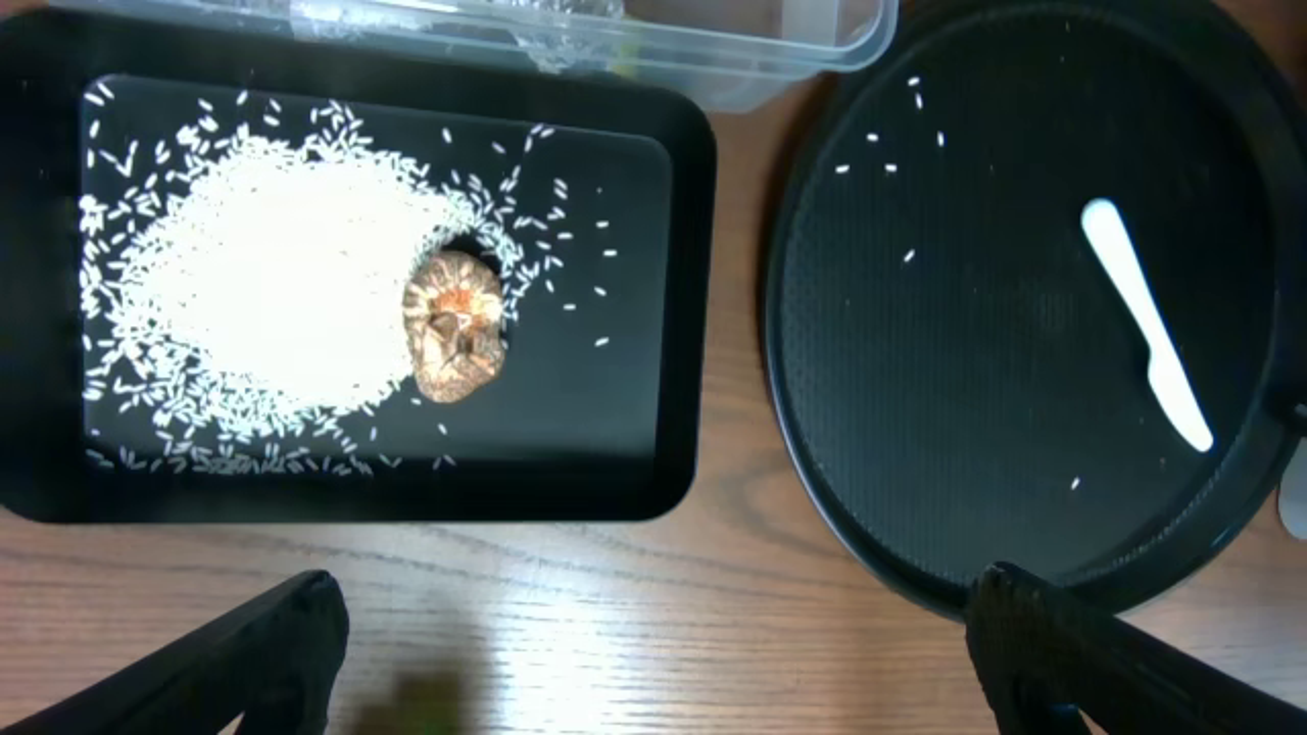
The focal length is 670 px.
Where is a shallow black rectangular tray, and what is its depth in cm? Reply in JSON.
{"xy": [574, 437], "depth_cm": 32.3}
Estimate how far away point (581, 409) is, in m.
0.322
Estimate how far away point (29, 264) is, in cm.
25.8
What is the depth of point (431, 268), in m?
0.281
